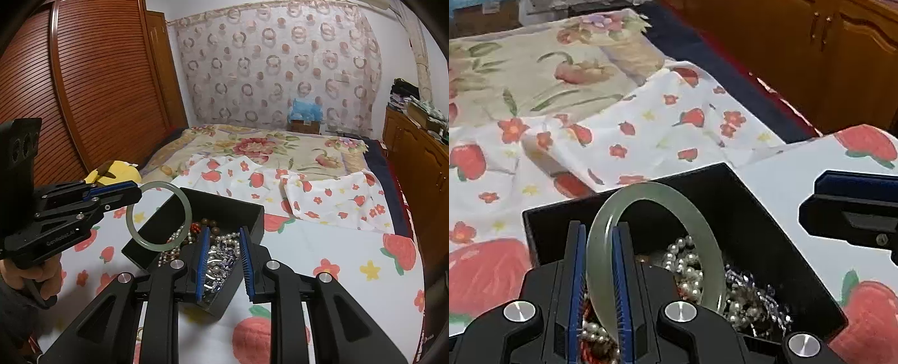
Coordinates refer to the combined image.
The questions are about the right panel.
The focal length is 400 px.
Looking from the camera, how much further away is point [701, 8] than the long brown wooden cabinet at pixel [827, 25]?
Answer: 56.0 cm
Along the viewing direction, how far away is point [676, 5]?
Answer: 202.9 cm
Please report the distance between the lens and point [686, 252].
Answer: 25.8 cm
